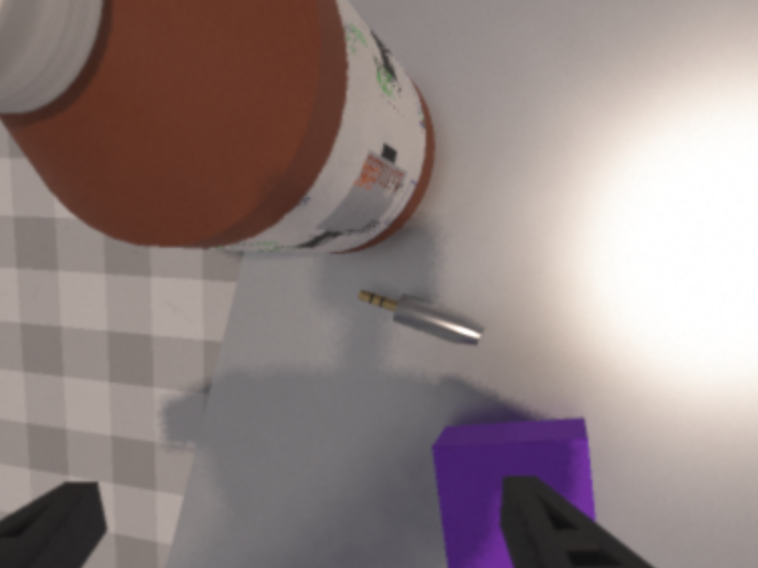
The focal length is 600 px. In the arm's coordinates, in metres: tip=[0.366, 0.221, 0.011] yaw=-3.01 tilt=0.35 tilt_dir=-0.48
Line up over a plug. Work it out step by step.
Plug: at (430, 319)
Where the gripper would land: (434, 377)
Error right in the picture ≈ 0.001 m
Error up in the picture ≈ 0.020 m
Picture right, in the arm's axes = (cos(yaw), sin(yaw)) = (cos(-3.01), sin(-3.01)) = (-0.991, -0.131)
Picture up, in the arm's axes = (-sin(yaw), cos(yaw)) = (0.131, -0.991)
Move = error right × picture right + error up × picture up = 0.001 × (-0.991, -0.131) + 0.020 × (0.131, -0.991) = (0.002, -0.020) m
Target = tip + move = (0.366, 0.221) + (0.002, -0.020) = (0.368, 0.201) m
Distance to move = √(0.002² + (-0.020)²) = 0.02010 m
Lined up to begin with (within 0.02 m)? 0.02010 ≥ 0.02, so no
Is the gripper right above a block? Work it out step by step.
Block: at (478, 486)
Where the gripper would land: (434, 377)
Error right in the picture ≈ 0.018 m
Error up in the picture ≈ -0.028 m
Picture right, in the arm's axes = (cos(yaw), sin(yaw)) = (cos(-3.01), sin(-3.01)) = (-0.991, -0.131)
Picture up, in the arm's axes = (-sin(yaw), cos(yaw)) = (0.131, -0.991)
Move = error right × picture right + error up × picture up = 0.018 × (-0.991, -0.131) + (-0.028) × (0.131, -0.991) = (-0.022, 0.025) m
Target = tip + move = (0.366, 0.221) + (-0.022, 0.025) = (0.344, 0.246) m
Distance to move = √((-0.022)² + 0.025²) = 0.033 m
Lined up (within 0.02 m)? 0.033 ≥ 0.02, so no
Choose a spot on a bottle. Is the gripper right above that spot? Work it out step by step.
Bottle: at (134, 53)
Where the gripper would land: (434, 377)
Error right in the picture ≈ -0.018 m
Error up in the picture ≈ 0.065 m
Picture right, in the arm's axes = (cos(yaw), sin(yaw)) = (cos(-3.01), sin(-3.01)) = (-0.991, -0.131)
Picture up, in the arm's axes = (-sin(yaw), cos(yaw)) = (0.131, -0.991)
Move = error right × picture right + error up × picture up = -0.018 × (-0.991, -0.131) + 0.065 × (0.131, -0.991) = (0.026, -0.062) m
Target = tip + move = (0.366, 0.221) + (0.026, -0.062) = (0.392, 0.159) m
Distance to move = √(0.026² + (-0.062)²) = 0.067 m
Lined up (within 0.02 m)? 0.067 ≥ 0.02, so no
